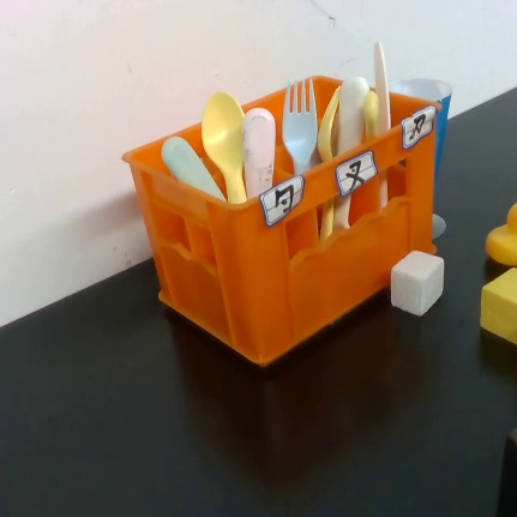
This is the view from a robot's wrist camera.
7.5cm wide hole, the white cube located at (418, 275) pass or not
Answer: yes
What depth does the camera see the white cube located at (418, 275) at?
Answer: 21.1in
